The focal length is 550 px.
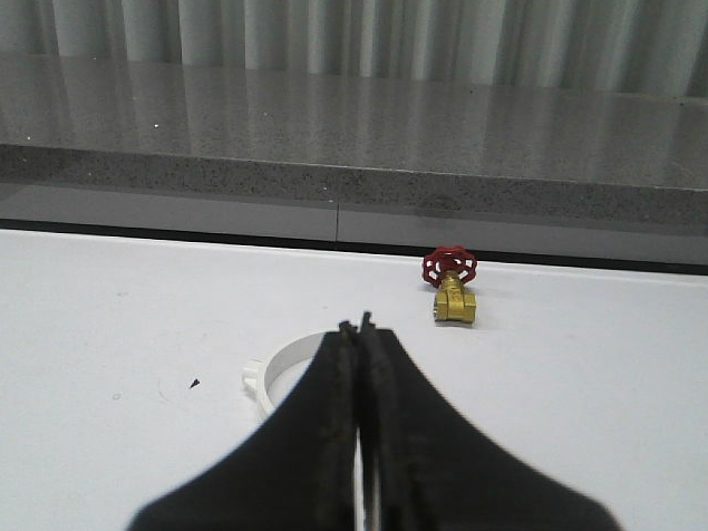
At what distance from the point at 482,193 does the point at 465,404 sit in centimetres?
24.5

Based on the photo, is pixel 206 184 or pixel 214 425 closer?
pixel 214 425

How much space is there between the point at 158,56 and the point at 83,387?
93.9cm

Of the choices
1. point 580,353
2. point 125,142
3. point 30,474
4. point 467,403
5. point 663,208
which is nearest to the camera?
point 30,474

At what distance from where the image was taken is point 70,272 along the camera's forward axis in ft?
1.754

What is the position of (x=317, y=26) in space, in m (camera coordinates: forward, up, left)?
(1.048, 0.465, 0.071)

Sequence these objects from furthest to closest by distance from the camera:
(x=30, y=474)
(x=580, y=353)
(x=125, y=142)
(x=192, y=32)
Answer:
(x=192, y=32) → (x=125, y=142) → (x=580, y=353) → (x=30, y=474)

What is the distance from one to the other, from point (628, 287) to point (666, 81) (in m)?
0.726

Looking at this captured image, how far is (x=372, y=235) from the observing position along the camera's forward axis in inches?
23.70

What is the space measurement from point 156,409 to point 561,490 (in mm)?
356

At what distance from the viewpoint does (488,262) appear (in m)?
0.595

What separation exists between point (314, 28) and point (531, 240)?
687mm

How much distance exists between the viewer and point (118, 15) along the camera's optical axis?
112.4 cm

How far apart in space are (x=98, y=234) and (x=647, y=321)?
22.41 inches

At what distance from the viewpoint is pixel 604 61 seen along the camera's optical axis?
106.2cm

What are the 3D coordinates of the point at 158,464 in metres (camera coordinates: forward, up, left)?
(0.335, -0.118, 0.116)

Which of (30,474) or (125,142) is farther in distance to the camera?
(125,142)

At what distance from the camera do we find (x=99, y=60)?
3.656 ft

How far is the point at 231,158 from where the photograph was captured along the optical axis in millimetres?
563

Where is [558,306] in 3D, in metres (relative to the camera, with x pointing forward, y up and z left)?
(0.520, -0.038, -0.193)

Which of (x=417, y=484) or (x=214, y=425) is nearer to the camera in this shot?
(x=417, y=484)

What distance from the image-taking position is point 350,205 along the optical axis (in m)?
0.580

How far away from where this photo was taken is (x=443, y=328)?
0.478 m
